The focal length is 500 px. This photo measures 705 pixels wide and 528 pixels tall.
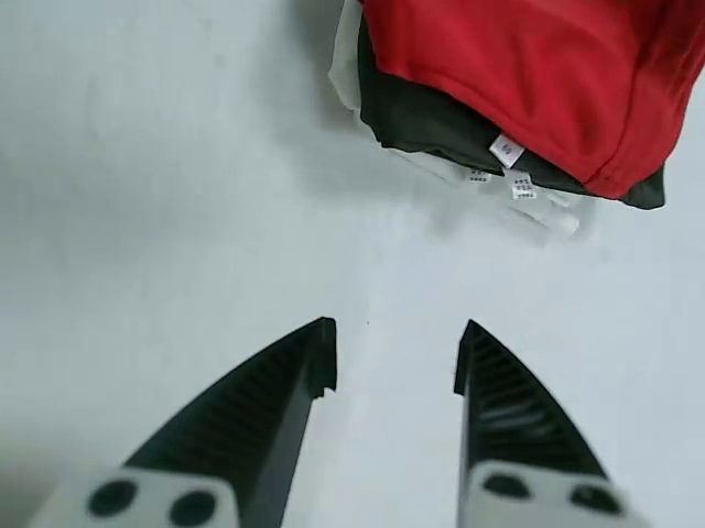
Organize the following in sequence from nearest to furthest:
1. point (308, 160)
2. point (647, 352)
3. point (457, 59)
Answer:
point (457, 59)
point (308, 160)
point (647, 352)

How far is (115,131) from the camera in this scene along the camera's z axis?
21.3 centimetres

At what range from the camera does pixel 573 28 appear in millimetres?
209

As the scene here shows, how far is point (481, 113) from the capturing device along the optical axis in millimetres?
212

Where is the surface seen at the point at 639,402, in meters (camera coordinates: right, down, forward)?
(0.152, 0.076, 0.275)

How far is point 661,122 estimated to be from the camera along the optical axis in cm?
22.5

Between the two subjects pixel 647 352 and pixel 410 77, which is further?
pixel 647 352

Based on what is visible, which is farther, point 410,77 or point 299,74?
point 299,74

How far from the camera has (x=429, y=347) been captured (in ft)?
0.800

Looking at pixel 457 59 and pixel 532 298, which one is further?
pixel 532 298

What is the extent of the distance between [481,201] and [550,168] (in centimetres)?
3.9

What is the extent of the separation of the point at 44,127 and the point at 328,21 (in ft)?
0.443

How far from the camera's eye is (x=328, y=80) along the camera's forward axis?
9.43 inches

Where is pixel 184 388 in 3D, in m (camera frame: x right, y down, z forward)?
(-0.077, 0.053, 0.214)

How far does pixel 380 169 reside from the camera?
0.243 m

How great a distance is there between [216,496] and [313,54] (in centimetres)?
21.3

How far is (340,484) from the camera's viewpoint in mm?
228

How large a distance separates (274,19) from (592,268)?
0.207 metres

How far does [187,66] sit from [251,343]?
12.7 centimetres

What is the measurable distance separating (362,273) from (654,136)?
0.146m

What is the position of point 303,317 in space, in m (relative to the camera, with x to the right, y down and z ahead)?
(-0.028, 0.024, 0.229)

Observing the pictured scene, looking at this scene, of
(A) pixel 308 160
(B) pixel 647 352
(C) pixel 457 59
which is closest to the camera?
(C) pixel 457 59

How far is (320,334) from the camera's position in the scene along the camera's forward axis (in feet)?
0.416
